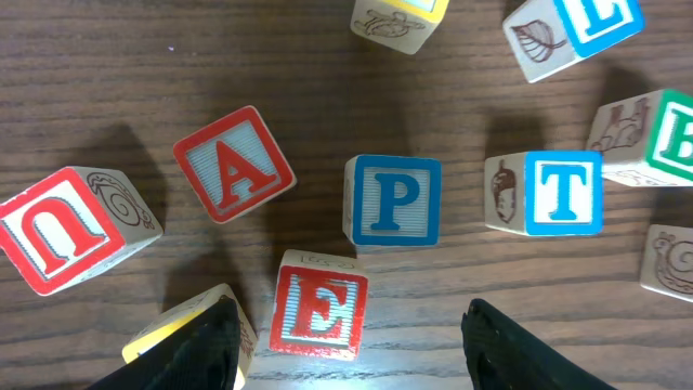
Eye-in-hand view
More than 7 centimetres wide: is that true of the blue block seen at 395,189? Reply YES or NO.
NO.

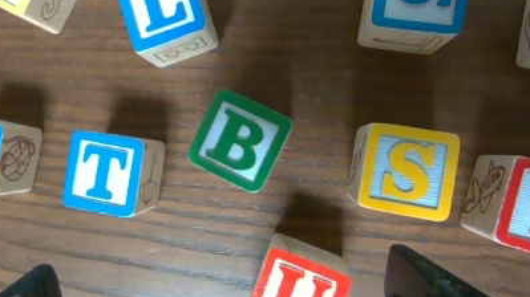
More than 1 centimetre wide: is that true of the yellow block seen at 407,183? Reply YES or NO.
YES.

